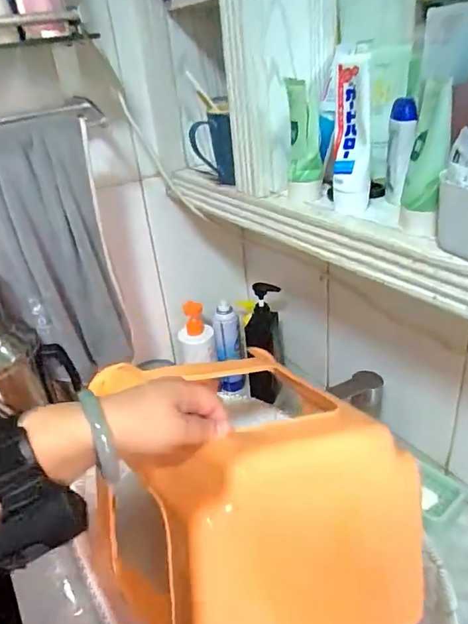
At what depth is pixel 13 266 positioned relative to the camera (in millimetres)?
624

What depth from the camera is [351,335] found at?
755 mm

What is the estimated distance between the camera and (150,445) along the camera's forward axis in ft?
1.20

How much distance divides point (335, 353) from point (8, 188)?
1.763ft

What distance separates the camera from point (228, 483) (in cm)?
36.9

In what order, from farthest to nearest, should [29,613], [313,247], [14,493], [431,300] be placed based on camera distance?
[29,613]
[313,247]
[431,300]
[14,493]

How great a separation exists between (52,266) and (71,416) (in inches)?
14.82

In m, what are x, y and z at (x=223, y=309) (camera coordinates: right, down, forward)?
(-0.022, -0.005, 0.906)

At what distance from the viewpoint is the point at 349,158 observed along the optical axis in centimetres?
50.5

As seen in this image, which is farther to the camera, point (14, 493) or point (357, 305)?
point (357, 305)

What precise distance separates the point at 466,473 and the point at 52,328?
0.64 metres

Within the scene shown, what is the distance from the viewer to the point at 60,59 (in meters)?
0.70

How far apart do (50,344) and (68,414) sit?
1.227ft

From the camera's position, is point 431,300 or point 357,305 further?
point 357,305

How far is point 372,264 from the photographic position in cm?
48.9

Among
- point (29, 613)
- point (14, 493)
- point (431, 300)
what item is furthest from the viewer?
point (29, 613)

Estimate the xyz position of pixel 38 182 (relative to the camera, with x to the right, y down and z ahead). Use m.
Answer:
(-0.262, -0.174, 0.629)

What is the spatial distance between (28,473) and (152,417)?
96 mm

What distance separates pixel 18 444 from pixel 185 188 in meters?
0.53

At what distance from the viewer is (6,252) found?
2.027 feet

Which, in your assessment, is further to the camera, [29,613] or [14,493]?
[29,613]

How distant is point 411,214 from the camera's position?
45.1 cm

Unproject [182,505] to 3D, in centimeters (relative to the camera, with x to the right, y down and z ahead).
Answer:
(-4.2, 15.5, 38.5)
